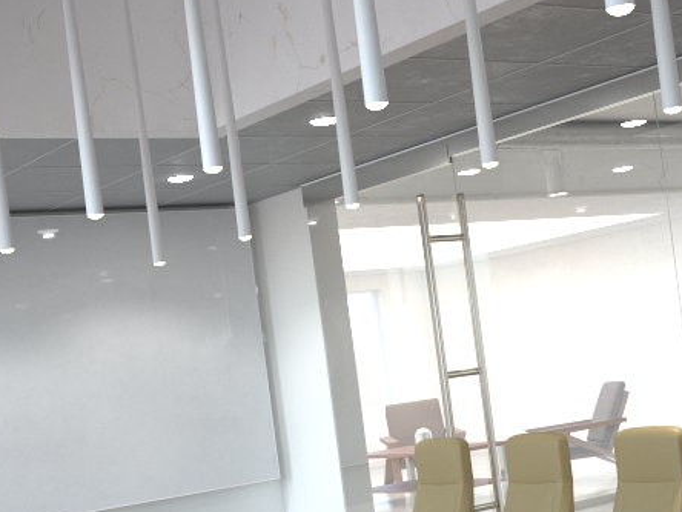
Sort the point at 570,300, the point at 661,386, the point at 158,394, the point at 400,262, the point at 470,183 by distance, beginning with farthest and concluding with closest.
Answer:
the point at 158,394
the point at 400,262
the point at 470,183
the point at 570,300
the point at 661,386

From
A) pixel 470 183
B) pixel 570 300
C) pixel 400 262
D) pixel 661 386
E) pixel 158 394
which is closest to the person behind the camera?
pixel 661 386

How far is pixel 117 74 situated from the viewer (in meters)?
8.53

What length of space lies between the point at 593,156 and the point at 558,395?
1.68 meters

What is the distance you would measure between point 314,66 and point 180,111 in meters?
1.26

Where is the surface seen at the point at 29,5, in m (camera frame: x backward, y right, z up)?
(-8.27, -1.84, 1.47)

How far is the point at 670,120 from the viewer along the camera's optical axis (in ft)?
28.0

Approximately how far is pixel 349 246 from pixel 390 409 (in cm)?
141

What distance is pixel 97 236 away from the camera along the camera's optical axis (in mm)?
11585

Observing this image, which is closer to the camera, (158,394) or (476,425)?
(476,425)

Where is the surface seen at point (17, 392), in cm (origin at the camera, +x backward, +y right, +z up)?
(-1097, -260, -110)

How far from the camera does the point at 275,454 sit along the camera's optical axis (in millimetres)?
12253

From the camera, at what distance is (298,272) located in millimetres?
12071

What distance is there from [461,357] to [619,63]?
2811mm

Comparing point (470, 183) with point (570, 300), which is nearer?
point (570, 300)

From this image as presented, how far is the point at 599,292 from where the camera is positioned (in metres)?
9.08

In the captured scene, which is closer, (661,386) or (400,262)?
(661,386)

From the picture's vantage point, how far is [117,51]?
8.56m

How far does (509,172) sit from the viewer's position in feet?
32.0

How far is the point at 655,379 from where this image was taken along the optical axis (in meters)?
8.71

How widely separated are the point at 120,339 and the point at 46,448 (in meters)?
1.13

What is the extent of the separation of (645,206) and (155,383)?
483 cm

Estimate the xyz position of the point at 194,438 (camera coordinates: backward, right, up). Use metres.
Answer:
(-11.81, -1.28, -1.59)
